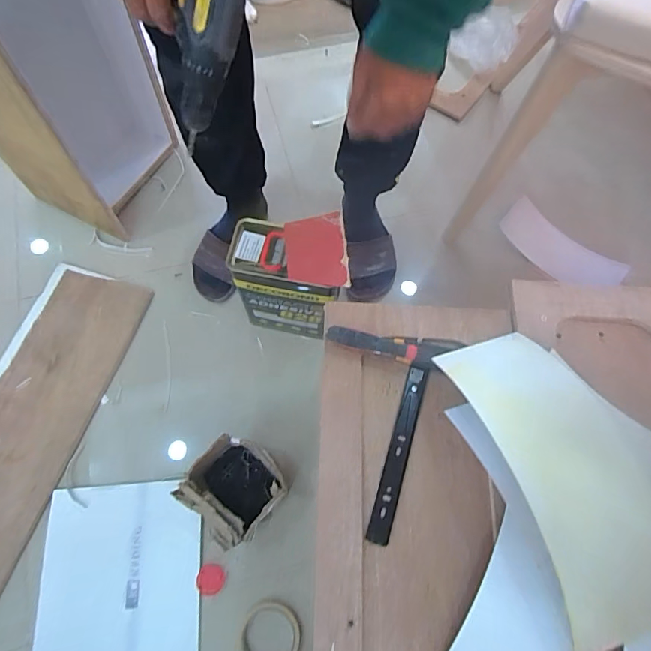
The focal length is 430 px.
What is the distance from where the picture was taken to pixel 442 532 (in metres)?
0.481

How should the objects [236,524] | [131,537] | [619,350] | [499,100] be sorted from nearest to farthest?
[619,350] < [236,524] < [131,537] < [499,100]

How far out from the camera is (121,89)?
2.716 feet

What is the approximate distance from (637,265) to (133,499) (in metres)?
1.013

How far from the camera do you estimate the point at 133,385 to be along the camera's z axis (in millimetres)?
793

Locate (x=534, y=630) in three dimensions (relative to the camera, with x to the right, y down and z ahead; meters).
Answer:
(0.202, 0.295, 0.417)

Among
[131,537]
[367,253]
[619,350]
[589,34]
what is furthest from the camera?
[367,253]

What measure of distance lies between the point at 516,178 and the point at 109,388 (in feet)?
2.991

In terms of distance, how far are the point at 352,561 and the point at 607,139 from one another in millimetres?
985

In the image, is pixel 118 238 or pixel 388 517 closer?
pixel 388 517

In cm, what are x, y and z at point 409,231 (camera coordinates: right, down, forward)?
(22.5, -25.1, 115.0)

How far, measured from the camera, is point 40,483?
28.14 inches

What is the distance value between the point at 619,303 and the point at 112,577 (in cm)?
84.9

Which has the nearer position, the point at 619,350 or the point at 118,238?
the point at 619,350

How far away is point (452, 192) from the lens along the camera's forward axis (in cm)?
113.1

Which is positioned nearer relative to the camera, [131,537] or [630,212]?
[131,537]

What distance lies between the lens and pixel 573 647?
411mm

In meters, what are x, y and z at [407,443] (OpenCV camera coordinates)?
(0.097, 0.140, 0.510)

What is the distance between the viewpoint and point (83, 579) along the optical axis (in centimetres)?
67.0

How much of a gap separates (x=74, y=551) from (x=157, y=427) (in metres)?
0.221

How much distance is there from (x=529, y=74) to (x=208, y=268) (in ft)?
2.781

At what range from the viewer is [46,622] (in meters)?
0.653

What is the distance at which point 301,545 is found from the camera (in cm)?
71.3
